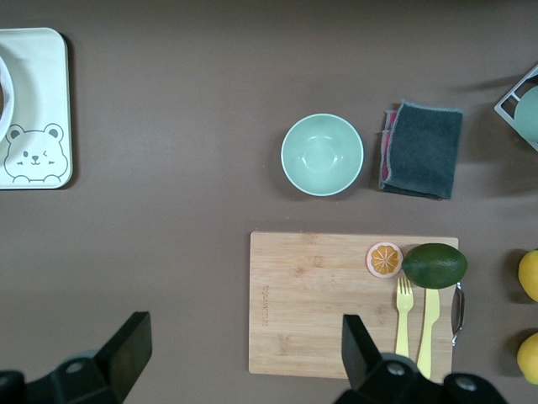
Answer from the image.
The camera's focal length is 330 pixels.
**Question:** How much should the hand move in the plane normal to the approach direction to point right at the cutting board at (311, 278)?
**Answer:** The in-plane displacement from the gripper axis to the cutting board at (311, 278) amounts to 3.1 in right and 4.0 in down.

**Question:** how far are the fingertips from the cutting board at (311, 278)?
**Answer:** Straight-line range from the fingertips to the cutting board: 14.7 in.

